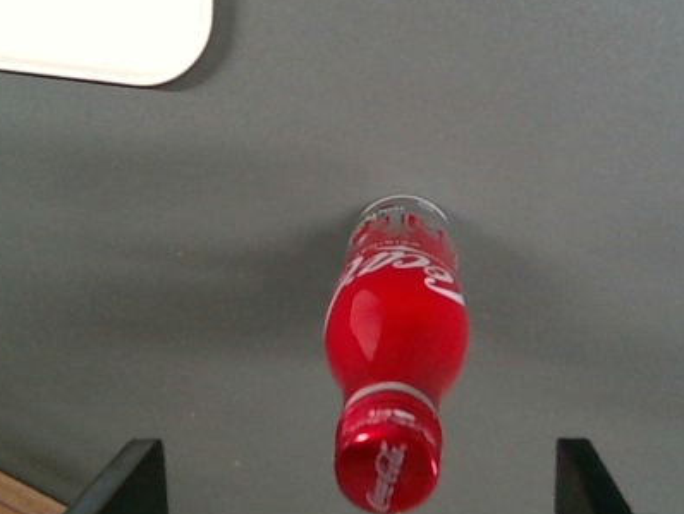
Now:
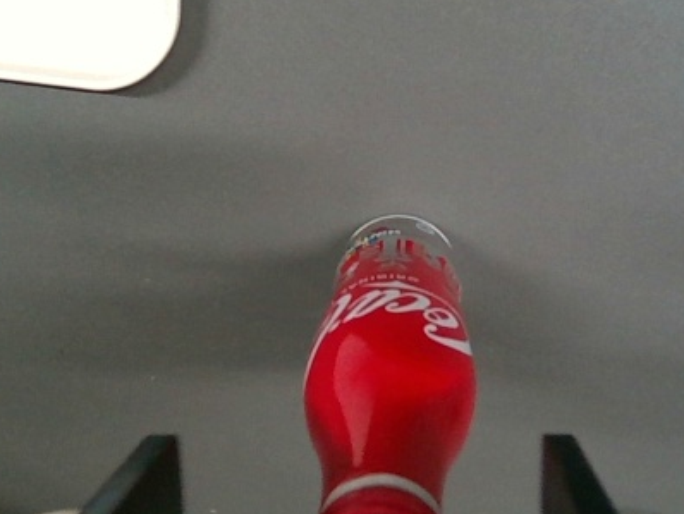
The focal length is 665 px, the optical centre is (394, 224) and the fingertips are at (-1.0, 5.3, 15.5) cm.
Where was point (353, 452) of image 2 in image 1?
[367, 369]
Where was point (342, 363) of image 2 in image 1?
[356, 308]
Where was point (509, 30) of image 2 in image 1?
[499, 32]
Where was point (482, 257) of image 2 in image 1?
[478, 234]
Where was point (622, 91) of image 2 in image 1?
[599, 86]
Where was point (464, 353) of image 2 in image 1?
[458, 302]
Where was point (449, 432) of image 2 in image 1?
[445, 361]
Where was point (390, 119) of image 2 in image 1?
[395, 111]
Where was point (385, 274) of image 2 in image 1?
[392, 240]
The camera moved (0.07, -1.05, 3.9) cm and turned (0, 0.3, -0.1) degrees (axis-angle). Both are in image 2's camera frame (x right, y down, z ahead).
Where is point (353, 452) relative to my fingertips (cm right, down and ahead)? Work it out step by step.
In image 1: (367, 369)
Lens distortion: small
Without the rotation = (367, 369) rotated by (0, -0.3, 0.1) degrees = (363, 369)
Shift in y = 369 - 452 = -83 px
Pixels from centre = 369 - 224 = 145 px
Depth = (focal length × move down - pixels from centre × move ahead) / shift = (665 × (-1.05) - 145 × 3.9) / (-83) = (-698.25 - 565.5) / (-83) = -1263.75 / (-83) = 15.2 cm
Right of the camera = (x - centre x) × depth / focal length = (353 - 394) × 15.2 / 665 = -0.9 cm
Down from the camera = (y - centre y) × depth / focal length = (452 - 224) × 15.2 / 665 = 5.2 cm
Offset = (right, down, depth) - fingertips = (-0.9, 5.2, 15.2) - (-1.0, 5.3, 15.5) = (0.1, -0.1, -0.3) cm
Between the fingers? yes
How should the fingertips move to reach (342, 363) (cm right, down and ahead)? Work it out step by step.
In image 1: (356, 308)
Lens distortion: small
Without the rotation = (356, 308) rotated by (0, -0.3, 0.1) degrees = (352, 308)
Shift in y = 308 - 363 = -55 px
Pixels from centre = 308 - 224 = 84 px
Depth = (focal length × move down - pixels from centre × move ahead) / shift = (665 × (-1.05) - 84 × 3.9) / (-55) = (-698.25 - 327.6) / (-55) = -1025.85 / (-55) = 18.7 cm
Right of the camera = (x - centre x) × depth / focal length = (342 - 394) × 18.7 / 665 = -1.5 cm
Down from the camera = (y - centre y) × depth / focal length = (363 - 224) × 18.7 / 665 = 3.9 cm
Offset = (right, down, depth) - fingertips = (-1.5, 3.9, 18.7) - (-1.0, 5.3, 15.5) = (-0.5, -1.4, 3.2) cm
Between the fingers? no
